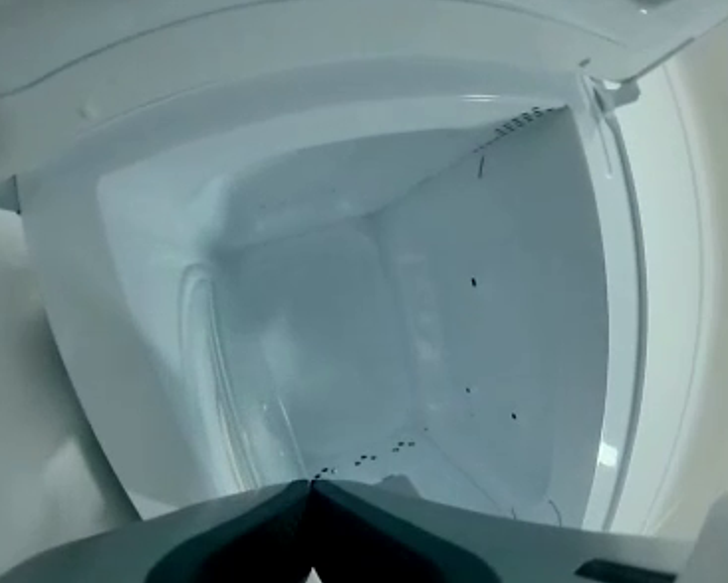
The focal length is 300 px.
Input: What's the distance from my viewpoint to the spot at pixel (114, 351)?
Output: Around 69 millimetres.
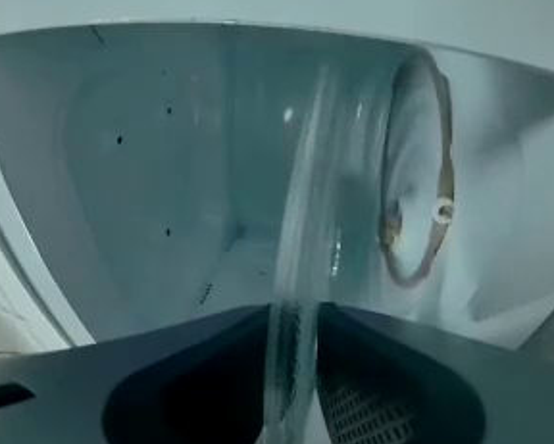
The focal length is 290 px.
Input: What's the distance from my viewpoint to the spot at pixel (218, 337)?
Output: Around 82 millimetres.
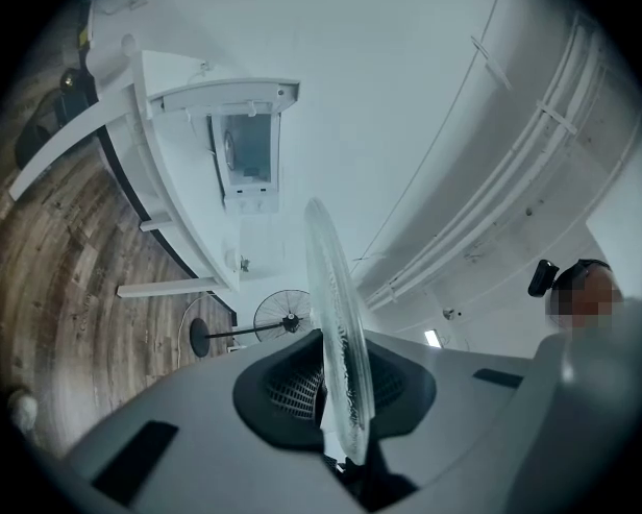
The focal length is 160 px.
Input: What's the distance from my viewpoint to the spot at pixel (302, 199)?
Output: Around 1106 millimetres.
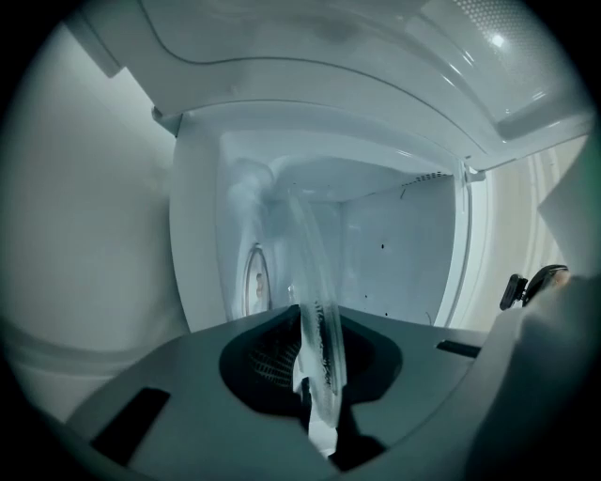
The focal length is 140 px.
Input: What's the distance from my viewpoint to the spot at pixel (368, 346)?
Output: Around 55 millimetres.
